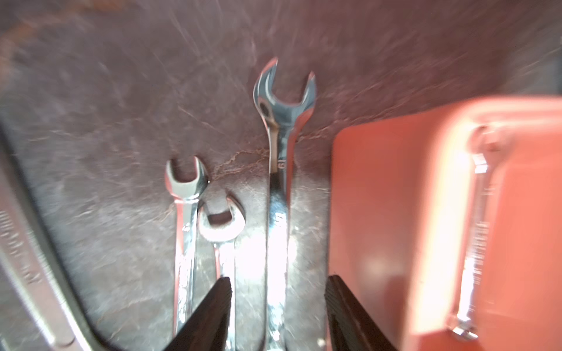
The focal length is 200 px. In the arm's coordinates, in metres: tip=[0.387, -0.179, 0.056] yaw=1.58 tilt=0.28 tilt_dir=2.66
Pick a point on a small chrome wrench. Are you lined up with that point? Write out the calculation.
Small chrome wrench: at (186, 192)
Where the gripper would land: (270, 234)
Offset right in the picture ~ -0.054 m
Offset up in the picture ~ 0.032 m
Picture right, in the arm's axes = (cos(yaw), sin(yaw)) = (cos(1.58), sin(1.58)) = (-0.009, 1.000)
Picture up, in the arm's axes = (-sin(yaw), cos(yaw)) = (-1.000, -0.009)
Move = offset right * picture right + offset up * picture up = -0.054 * (-0.009, 1.000) + 0.032 * (-1.000, -0.009) = (-0.032, -0.054) m
Target = tip + move = (0.387, -0.179) + (-0.032, -0.054) = (0.355, -0.233) m
Distance to move = sqrt((-0.032)**2 + (-0.054)**2) = 0.063 m
Lined up (within 0.02 m)? 0.063 >= 0.02, so no
